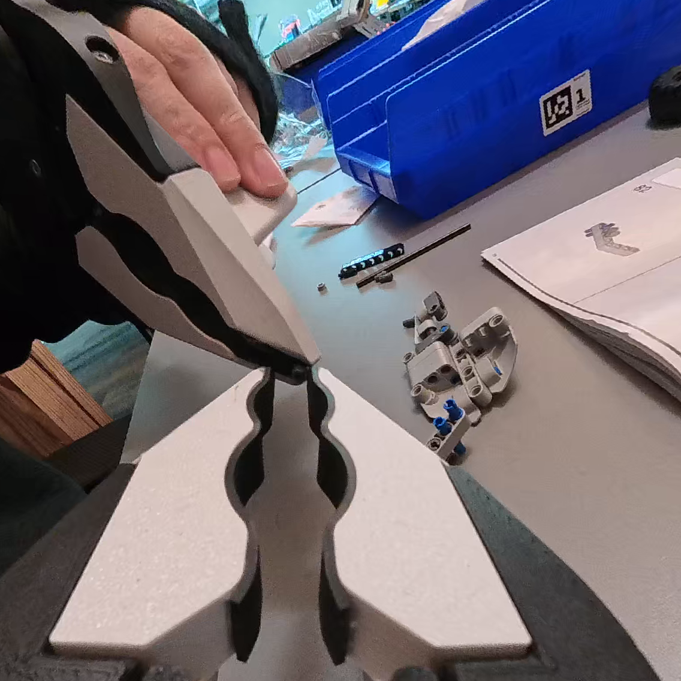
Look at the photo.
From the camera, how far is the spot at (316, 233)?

569mm

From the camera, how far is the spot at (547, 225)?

348mm

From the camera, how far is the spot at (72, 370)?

2614mm

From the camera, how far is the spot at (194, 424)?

101mm

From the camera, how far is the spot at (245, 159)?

165mm

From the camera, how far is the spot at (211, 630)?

61mm

